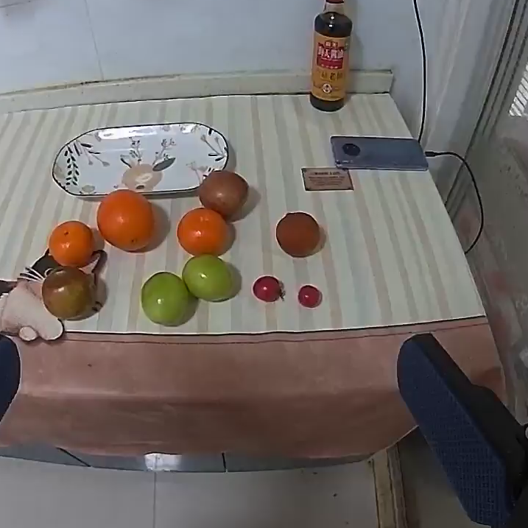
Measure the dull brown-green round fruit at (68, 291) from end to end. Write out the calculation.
Real span ≈ 6.3 cm
Opposite edges: (68, 267), (68, 319)
Apparent span = 319 - 267 = 52 px
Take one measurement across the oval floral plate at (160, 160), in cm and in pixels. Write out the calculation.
Real span ≈ 28.1 cm
Opposite edges: (54, 163), (227, 156)
Apparent span = √((227 - 54)² + (163 - 156)²) = 173 px
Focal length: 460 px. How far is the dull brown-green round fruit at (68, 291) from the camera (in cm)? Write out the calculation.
Depth = focal length × real span / apparent span = 460 × 6.3 / 52 = 55.7 cm
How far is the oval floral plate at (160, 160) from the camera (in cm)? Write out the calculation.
Depth = focal length × real span / apparent span = 460 × 28.1 / 173 = 74.7 cm
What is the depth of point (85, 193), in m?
0.675
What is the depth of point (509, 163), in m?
0.612
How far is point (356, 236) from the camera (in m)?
0.608
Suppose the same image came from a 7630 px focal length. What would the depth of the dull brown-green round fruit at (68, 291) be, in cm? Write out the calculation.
Depth = focal length × real span / apparent span = 7630 × 6.3 / 52 = 924.4 cm
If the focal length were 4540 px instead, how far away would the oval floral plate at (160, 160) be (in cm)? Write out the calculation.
Depth = focal length × real span / apparent span = 4540 × 28.1 / 173 = 737.4 cm
